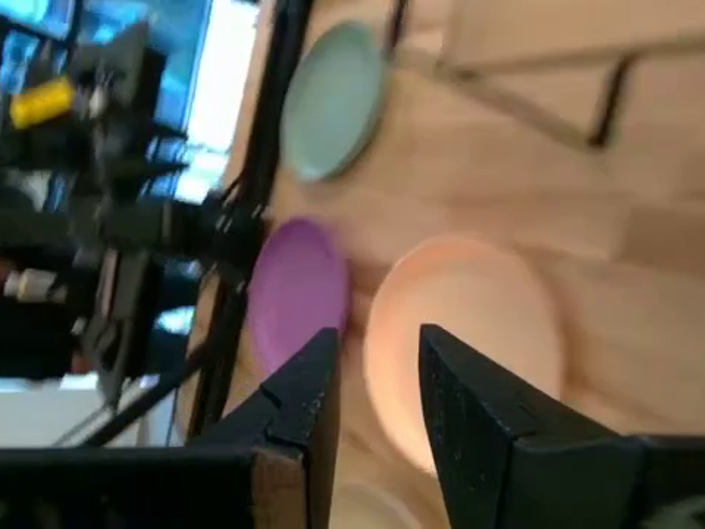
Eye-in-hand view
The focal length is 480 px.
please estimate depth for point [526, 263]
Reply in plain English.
Roughly 0.36 m from the viewpoint.

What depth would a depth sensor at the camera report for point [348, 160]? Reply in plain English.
Its depth is about 0.52 m.

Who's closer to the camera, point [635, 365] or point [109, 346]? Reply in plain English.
Point [635, 365] is nearer the lens.

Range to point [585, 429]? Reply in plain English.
About 0.06 m.

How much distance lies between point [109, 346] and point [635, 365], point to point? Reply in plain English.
About 0.99 m.

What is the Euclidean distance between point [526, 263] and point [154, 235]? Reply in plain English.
I'd say 0.43 m.

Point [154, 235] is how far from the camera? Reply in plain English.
That's 0.57 m.

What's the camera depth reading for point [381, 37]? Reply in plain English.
Depth: 0.52 m.

